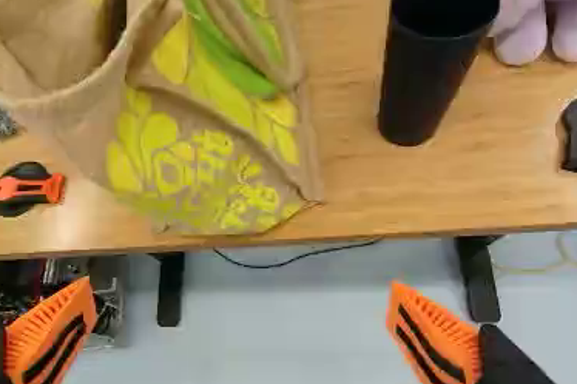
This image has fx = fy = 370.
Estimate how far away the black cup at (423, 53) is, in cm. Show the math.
Actual size ≈ 8.0 cm
Endpoints: (387, 35), (464, 74)
Apparent size = sqrt((464 - 387)^2 + (74 - 35)^2) = 86 px
Depth = focal length * actual size / apparent size = 370 * 8.0 / 86 = 34.4 cm
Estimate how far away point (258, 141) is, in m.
0.34
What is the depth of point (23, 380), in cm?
9.2
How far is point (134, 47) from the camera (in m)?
0.21
